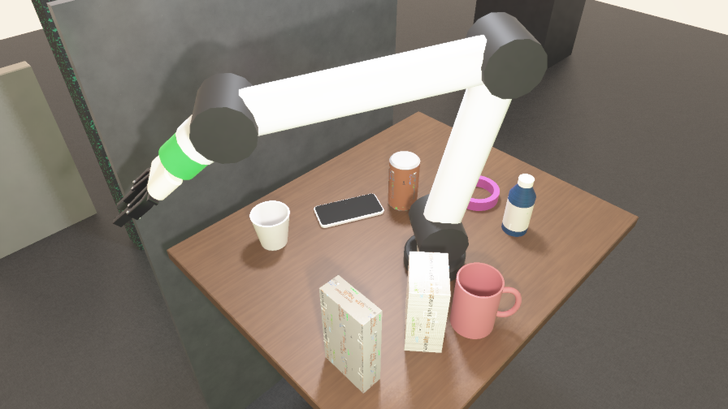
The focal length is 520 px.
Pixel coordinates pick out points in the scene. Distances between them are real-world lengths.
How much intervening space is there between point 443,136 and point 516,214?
15.76 inches

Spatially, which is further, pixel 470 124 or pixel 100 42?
pixel 100 42

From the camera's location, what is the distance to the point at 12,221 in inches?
90.08

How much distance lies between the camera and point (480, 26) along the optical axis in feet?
2.515

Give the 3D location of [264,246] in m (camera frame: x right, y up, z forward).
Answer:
(-0.204, -0.086, 1.068)

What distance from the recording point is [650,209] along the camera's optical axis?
256.6cm

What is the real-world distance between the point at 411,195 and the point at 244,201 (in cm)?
44.9

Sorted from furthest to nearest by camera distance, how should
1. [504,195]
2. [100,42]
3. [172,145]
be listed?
[504,195] → [100,42] → [172,145]

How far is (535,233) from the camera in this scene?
1.107 metres

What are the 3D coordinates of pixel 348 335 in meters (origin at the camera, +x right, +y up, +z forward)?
(-0.022, -0.193, 0.763)

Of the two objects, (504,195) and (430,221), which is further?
(504,195)

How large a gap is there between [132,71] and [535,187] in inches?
35.41

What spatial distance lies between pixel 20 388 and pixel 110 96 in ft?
4.748

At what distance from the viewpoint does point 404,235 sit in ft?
3.620

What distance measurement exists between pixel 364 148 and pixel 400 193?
26.5 centimetres

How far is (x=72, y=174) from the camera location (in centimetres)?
238.1

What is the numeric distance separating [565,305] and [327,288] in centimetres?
164.0

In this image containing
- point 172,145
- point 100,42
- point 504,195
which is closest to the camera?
point 172,145

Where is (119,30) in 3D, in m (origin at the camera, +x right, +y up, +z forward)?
(-0.428, 0.305, 0.911)

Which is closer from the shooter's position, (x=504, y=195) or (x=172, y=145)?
(x=172, y=145)

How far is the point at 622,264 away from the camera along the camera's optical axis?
90.18 inches

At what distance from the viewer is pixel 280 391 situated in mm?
1835

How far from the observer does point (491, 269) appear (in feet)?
2.904
